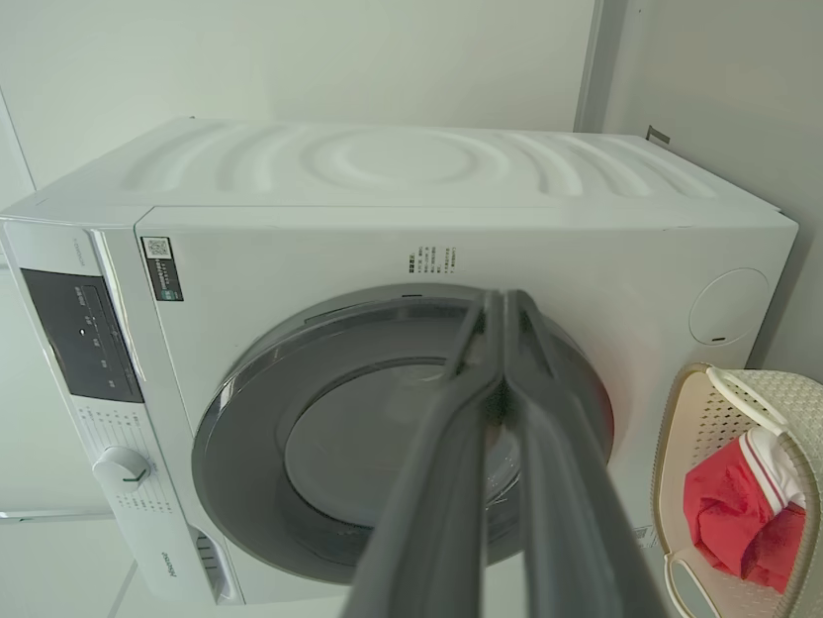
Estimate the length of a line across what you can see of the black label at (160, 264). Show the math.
Real size ≈ 6.0 cm
Edges: (154, 237), (168, 300)
Apparent size = √((168 - 154)² + (300 - 237)²) = 65 px
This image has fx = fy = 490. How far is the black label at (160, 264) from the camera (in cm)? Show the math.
Distance from the camera = focal length × real size / apparent size = 490 × 6.0 / 65 = 45.2 cm
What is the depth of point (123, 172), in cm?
51.6
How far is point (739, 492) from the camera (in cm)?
51.8
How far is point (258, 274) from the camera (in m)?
0.447
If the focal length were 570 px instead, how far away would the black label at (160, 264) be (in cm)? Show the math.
Distance from the camera = focal length × real size / apparent size = 570 × 6.0 / 65 = 52.6 cm
